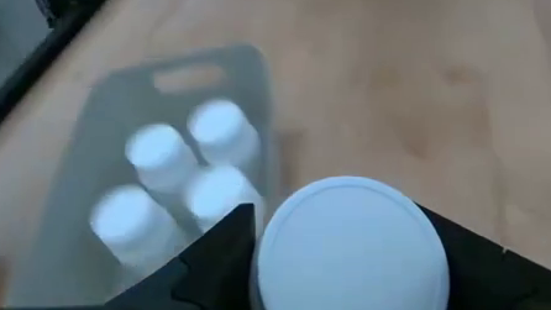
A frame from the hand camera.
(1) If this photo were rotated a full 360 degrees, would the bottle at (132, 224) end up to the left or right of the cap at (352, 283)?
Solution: Left
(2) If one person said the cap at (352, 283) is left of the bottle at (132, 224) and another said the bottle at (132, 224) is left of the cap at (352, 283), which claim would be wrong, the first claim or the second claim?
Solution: The first claim
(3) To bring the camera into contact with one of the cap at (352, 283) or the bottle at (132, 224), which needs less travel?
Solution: The cap
